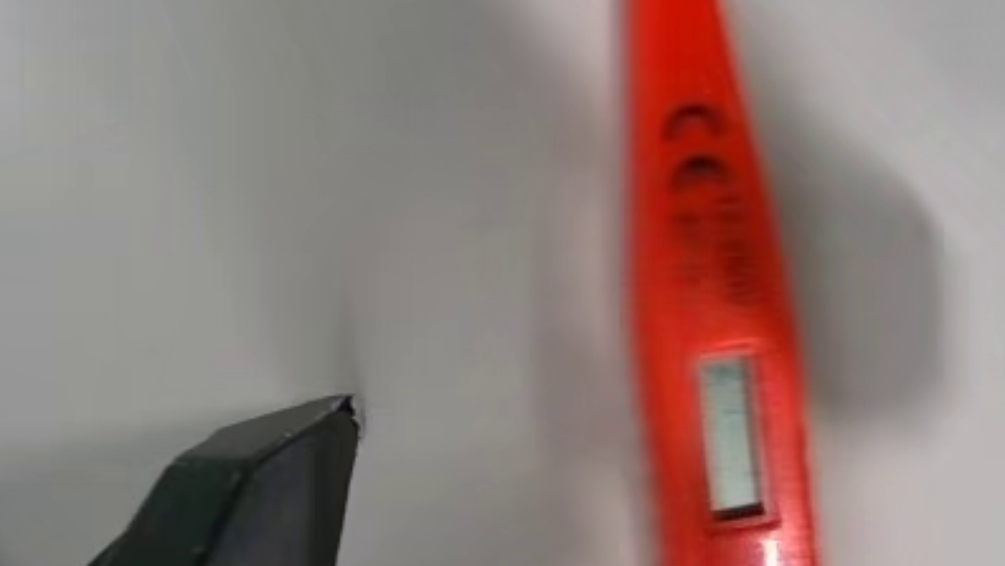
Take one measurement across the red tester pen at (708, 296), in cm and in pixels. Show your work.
Real span ~ 1.5 cm
Edge pixels: (632, 305), (786, 288)
Apparent span = sqrt((786 - 632)**2 + (305 - 288)**2) = 155 px
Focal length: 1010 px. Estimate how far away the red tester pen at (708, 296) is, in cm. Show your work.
Depth = focal length * real span / apparent span = 1010 * 1.5 / 155 = 9.8 cm
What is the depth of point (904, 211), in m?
0.11
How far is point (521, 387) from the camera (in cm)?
10.6
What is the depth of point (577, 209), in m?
0.10
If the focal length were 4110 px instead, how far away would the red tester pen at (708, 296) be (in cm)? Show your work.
Depth = focal length * real span / apparent span = 4110 * 1.5 / 155 = 39.8 cm
